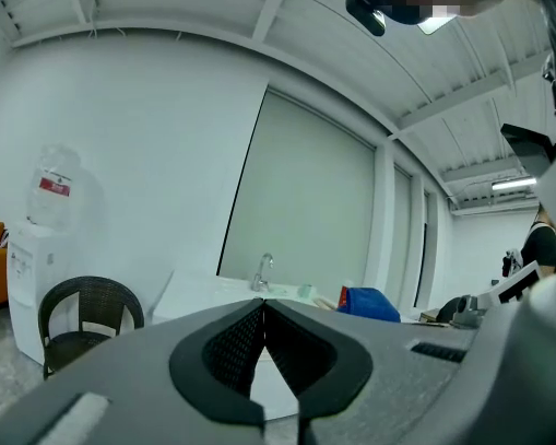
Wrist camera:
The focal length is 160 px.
Out of the blue cloth near (367, 303) and the point at (362, 157), which is closer in? -> The blue cloth near (367, 303) is nearer the lens.
I want to know how far the point at (225, 140) is from the camera. -> It's about 105.7 cm away.
What's the distance from my viewpoint to the point at (144, 133)? -> 82.9 cm, roughly.
dist the point at (209, 234) to the blue cloth near (367, 303)? -> The distance is about 97.2 cm.
Estimate the camera's range to the point at (209, 234). -> I'd estimate 98.1 cm.
By how much does the camera's distance to the point at (311, 118) exceed its distance to the point at (197, 299)? -> That's about 95.0 cm.
If I'm looking through this camera, how far away is the point at (356, 254)? -> The depth is 167.8 cm.
Roughly how far is the point at (225, 140) from the point at (144, 133) in the actual scene? -> The distance is about 57.7 cm.
